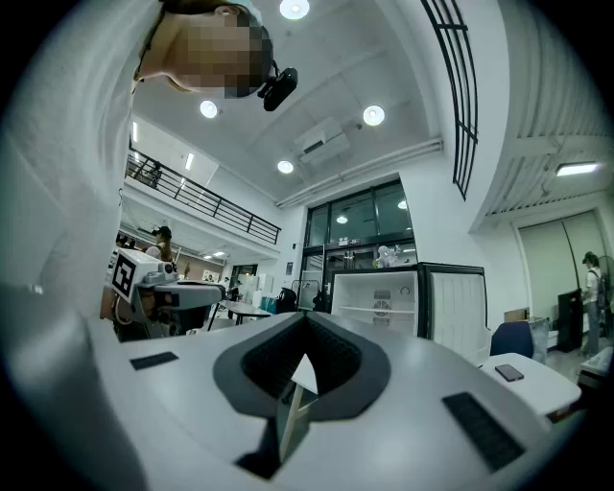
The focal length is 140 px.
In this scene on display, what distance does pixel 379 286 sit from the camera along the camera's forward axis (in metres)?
0.744

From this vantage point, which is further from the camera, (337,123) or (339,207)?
(339,207)

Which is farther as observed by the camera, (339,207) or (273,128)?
(339,207)

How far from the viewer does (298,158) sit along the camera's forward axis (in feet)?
14.988

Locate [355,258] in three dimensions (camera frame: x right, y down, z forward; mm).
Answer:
(1389, 433, 3996)

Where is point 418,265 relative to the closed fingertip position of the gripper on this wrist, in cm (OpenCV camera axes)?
(42.0, 2.8, 34.6)

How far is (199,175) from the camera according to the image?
12.748ft

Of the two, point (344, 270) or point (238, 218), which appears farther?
point (238, 218)

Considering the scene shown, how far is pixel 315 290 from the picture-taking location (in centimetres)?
433.8

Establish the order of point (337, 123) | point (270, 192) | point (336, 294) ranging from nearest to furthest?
point (336, 294)
point (337, 123)
point (270, 192)

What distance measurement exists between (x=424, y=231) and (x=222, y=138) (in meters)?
6.378

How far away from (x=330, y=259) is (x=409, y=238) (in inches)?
92.15

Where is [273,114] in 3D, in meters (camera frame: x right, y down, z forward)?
(-0.924, -3.614, 3.196)

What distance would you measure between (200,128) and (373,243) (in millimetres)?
6347

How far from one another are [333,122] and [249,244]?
14.991 ft

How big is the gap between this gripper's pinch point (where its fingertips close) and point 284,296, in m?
1.562

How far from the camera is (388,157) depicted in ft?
11.620

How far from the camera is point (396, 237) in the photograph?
340.7 cm

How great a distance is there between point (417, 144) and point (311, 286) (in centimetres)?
526.6

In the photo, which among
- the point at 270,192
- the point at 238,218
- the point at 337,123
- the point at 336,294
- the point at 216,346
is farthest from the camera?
the point at 270,192

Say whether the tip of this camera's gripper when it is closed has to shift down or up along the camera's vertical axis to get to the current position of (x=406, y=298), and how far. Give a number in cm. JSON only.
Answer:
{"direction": "down", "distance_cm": 22.9}

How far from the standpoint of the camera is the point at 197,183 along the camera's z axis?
3.607m

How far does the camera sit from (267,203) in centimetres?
574.6

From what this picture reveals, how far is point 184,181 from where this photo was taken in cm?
346.5

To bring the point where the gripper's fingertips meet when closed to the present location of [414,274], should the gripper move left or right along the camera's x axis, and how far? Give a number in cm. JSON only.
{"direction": "right", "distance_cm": 43.0}

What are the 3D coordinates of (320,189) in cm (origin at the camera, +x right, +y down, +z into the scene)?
(51.7, -199.6, 512.5)

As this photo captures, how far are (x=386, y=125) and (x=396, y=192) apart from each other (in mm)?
1956
